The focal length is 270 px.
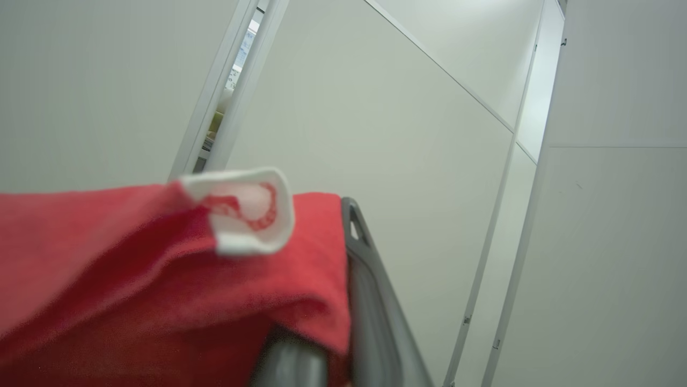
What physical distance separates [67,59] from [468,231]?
1.21 metres

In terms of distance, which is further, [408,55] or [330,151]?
[408,55]

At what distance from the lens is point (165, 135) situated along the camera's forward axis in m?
0.44

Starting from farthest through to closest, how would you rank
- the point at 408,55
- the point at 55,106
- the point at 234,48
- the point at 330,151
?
the point at 408,55
the point at 330,151
the point at 234,48
the point at 55,106

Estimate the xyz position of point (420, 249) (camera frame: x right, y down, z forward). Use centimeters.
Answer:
(26.6, 19.3, 88.5)

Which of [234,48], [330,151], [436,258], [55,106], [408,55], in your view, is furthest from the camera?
[436,258]

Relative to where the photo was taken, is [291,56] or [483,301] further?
[483,301]

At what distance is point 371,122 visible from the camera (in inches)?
27.30

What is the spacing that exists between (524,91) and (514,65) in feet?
0.42

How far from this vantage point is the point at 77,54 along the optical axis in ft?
1.18

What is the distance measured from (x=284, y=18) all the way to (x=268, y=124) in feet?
0.71

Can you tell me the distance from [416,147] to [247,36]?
1.780ft

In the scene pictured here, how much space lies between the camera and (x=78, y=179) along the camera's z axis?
38.0 cm

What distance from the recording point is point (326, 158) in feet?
2.08

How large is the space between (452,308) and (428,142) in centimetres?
64.8

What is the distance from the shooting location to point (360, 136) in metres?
0.68

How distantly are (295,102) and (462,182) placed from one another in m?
0.71

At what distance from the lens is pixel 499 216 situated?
3.593 ft

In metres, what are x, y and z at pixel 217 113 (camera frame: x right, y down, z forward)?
(-0.231, -0.146, 0.484)

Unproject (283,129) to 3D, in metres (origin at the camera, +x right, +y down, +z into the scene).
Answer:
(-0.125, -0.133, 0.561)

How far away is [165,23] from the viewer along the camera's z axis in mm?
417

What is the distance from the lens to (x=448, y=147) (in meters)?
0.91

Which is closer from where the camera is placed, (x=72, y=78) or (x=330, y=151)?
(x=72, y=78)
